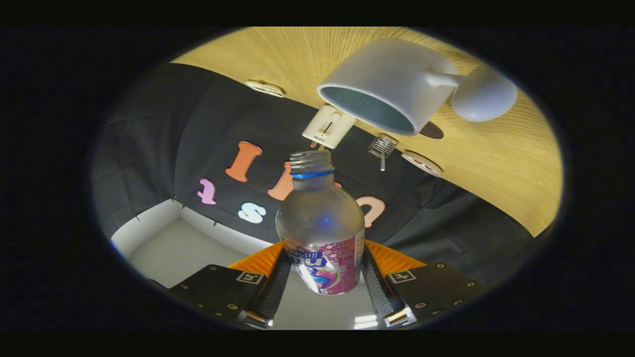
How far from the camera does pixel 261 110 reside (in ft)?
2.303

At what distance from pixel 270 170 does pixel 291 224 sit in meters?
0.843

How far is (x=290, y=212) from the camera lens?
0.337ft

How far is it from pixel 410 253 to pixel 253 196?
130.0 centimetres

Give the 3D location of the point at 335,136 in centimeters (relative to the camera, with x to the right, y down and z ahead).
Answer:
(4.1, -17.8, 49.8)

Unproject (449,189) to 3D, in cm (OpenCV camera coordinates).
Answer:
(101.5, 3.8, 101.3)

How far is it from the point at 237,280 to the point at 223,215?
1.211 metres

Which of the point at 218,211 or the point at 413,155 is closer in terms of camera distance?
the point at 413,155

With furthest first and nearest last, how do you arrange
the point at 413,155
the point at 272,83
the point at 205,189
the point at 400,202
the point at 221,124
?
the point at 400,202, the point at 205,189, the point at 221,124, the point at 413,155, the point at 272,83

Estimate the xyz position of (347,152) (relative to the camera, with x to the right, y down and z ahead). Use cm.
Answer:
(14.1, -21.4, 90.6)

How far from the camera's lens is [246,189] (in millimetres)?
935

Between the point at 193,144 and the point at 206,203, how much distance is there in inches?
19.76

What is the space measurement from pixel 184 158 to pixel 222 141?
343 mm

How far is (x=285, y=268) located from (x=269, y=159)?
82.5 centimetres

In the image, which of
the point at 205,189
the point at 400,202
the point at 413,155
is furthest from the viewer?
the point at 400,202

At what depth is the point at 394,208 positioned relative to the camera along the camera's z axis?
1.204 m

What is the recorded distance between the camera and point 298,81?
285 mm

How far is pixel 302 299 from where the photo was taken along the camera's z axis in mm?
1501

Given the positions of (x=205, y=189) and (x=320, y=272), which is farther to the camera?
(x=205, y=189)

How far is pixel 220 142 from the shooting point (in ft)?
2.475

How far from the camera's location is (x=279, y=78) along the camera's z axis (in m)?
0.291

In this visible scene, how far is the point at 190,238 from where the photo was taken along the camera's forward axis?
1.370m

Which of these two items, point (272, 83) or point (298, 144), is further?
point (298, 144)
